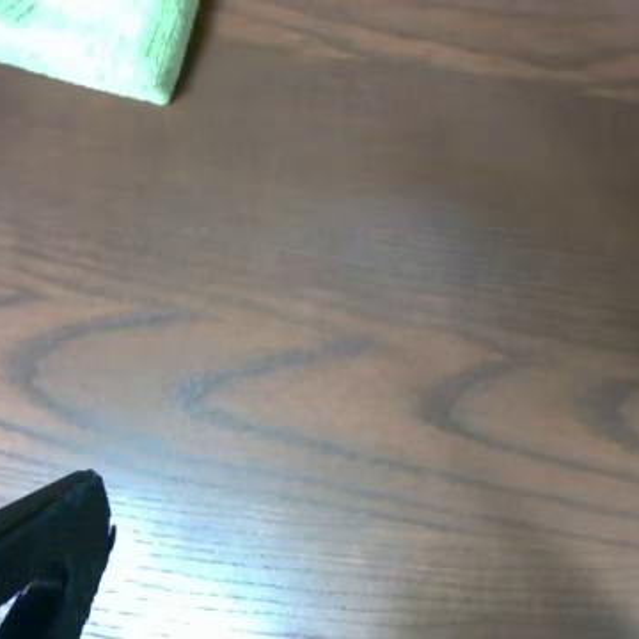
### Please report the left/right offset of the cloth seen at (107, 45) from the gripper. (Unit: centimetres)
16.9 cm to the left.

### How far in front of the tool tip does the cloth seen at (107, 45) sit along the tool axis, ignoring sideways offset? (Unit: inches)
About 12.2 in.

